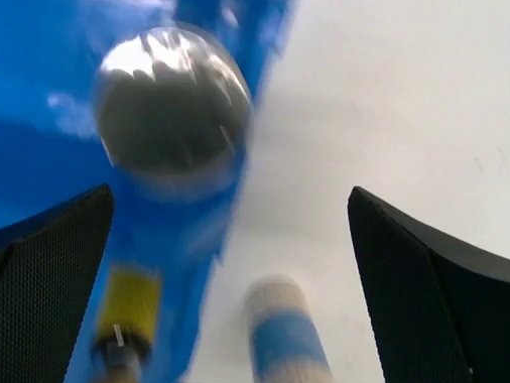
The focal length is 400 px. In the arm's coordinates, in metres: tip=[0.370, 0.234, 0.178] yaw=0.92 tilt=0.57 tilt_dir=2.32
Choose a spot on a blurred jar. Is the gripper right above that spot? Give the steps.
Blurred jar: at (170, 109)
Where the gripper would land: (216, 103)
Gap right in the image: about -0.020 m
Gap up in the image: about 0.031 m
Image right, in the arm's axes = (cos(yaw), sin(yaw)) = (cos(0.92), sin(0.92)) = (0.606, 0.796)
Image up, in the arm's axes = (-sin(yaw), cos(yaw)) = (-0.796, 0.606)
Move = gap right * image right + gap up * image up = -0.020 * (0.606, 0.796) + 0.031 * (-0.796, 0.606) = (-0.037, 0.003) m
Goal = tip + move = (0.370, 0.234) + (-0.037, 0.003) = (0.333, 0.237) m
Distance to move = sqrt((-0.037)^2 + 0.003^2) = 0.037 m
Lined up (within 0.02 m)? 0.037 >= 0.02, so no
